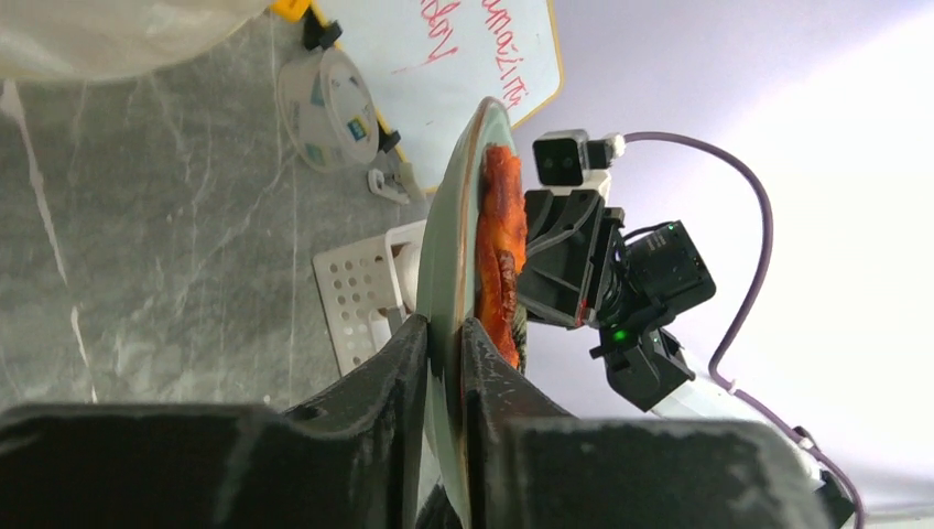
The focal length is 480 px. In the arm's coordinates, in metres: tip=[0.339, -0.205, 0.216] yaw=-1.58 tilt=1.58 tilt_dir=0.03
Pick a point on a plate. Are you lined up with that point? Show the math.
Plate: at (448, 245)
Going straight down, the gripper lands at: (3, 409)
Offset right in the image ~ -0.017 m (measured in the arm's xy plane; from this camera angle, the point appears right of the landing spot)
Offset up in the image ~ 0.016 m
Image right, in the arm's axes = (cos(yaw), sin(yaw)) = (cos(-1.58), sin(-1.58)) = (-0.009, -1.000)
Image up, in the arm's axes = (-sin(yaw), cos(yaw)) = (1.000, -0.009)
Move = offset right * image right + offset up * image up = -0.017 * (-0.009, -1.000) + 0.016 * (1.000, -0.009) = (0.016, 0.017) m
Target = tip + move = (0.339, -0.205) + (0.016, 0.017) = (0.355, -0.188) m
Distance to move = sqrt(0.016**2 + 0.017**2) = 0.023 m
Lined up (within 0.02 m)? 0.023 >= 0.02, so no
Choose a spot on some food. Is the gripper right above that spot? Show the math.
Food: at (500, 225)
Going straight down, the gripper lands at: (3, 409)
Offset right in the image ~ 0.026 m
Offset up in the image ~ 0.066 m
Image right, in the arm's axes = (cos(yaw), sin(yaw)) = (cos(-1.58), sin(-1.58)) = (-0.009, -1.000)
Image up, in the arm's axes = (-sin(yaw), cos(yaw)) = (1.000, -0.009)
Move = offset right * image right + offset up * image up = 0.026 * (-0.009, -1.000) + 0.066 * (1.000, -0.009) = (0.066, -0.027) m
Target = tip + move = (0.339, -0.205) + (0.066, -0.027) = (0.405, -0.232) m
Distance to move = sqrt(0.066**2 + (-0.027)**2) = 0.071 m
Lined up (within 0.02 m)? 0.071 >= 0.02, so no
